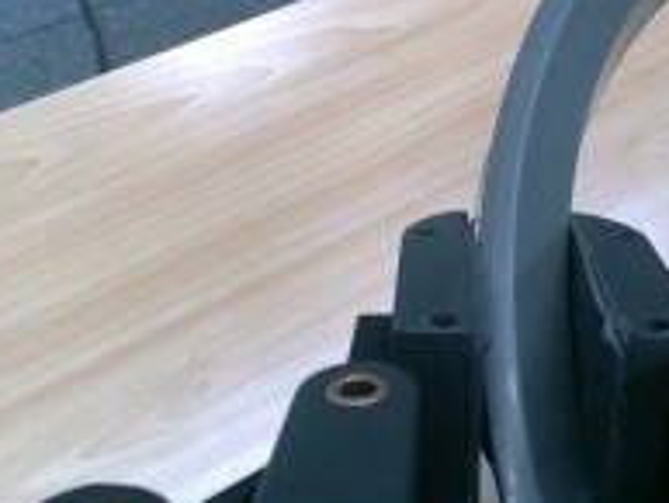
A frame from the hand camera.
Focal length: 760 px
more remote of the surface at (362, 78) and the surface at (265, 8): The surface at (265, 8)
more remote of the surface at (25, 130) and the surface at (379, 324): The surface at (25, 130)
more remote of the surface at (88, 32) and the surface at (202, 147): The surface at (88, 32)
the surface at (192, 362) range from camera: 15.8 inches
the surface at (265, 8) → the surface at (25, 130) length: 38.0 inches
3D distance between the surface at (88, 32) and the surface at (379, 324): 53.0 inches
